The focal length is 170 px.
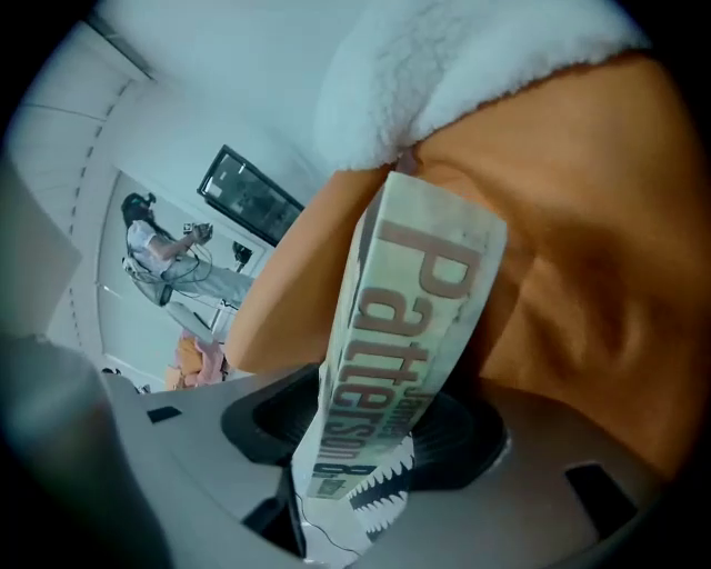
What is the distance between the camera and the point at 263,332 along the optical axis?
23.6cm

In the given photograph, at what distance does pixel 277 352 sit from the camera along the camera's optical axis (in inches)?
10.02

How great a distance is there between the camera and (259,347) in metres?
0.242

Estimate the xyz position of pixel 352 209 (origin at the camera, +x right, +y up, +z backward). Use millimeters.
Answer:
(-5, 92, -201)

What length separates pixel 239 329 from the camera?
24.6cm

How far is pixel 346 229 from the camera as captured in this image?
0.207 metres

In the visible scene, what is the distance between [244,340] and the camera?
239 millimetres

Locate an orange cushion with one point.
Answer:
[589,257]

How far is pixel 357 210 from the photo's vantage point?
7.95 inches

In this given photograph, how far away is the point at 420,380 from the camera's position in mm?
62

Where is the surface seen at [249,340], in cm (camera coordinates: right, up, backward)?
(-17.3, -9.3, -23.7)
